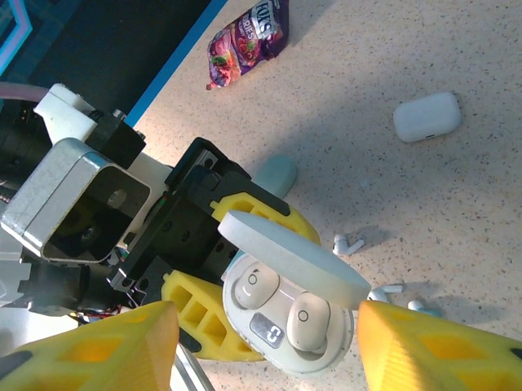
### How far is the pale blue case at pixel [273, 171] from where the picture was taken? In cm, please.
around 38.1 centimetres

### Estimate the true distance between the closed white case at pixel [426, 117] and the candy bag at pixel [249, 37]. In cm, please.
around 28.9 centimetres

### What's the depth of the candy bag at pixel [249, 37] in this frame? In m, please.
around 0.473 metres

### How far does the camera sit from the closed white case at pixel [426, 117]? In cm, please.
around 31.5 centimetres

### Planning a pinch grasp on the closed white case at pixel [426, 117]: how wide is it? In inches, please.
around 1.7 inches

